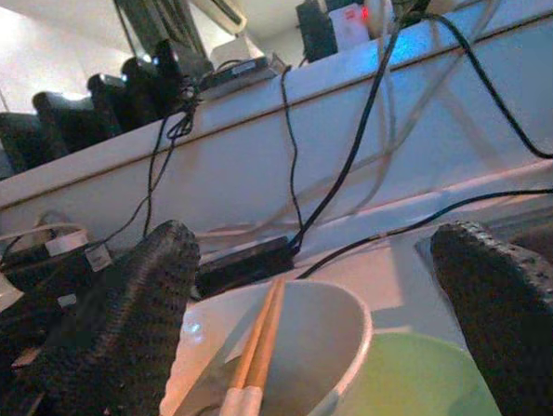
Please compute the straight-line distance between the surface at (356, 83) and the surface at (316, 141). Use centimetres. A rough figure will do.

It's about 8 centimetres.

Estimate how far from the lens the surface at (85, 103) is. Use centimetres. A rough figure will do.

The surface at (85, 103) sits about 64 centimetres away.

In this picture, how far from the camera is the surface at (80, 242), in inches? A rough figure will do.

Close to 21 inches.

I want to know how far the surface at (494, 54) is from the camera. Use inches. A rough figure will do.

Roughly 16 inches.

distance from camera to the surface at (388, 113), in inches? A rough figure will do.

18 inches.

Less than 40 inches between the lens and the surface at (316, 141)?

yes

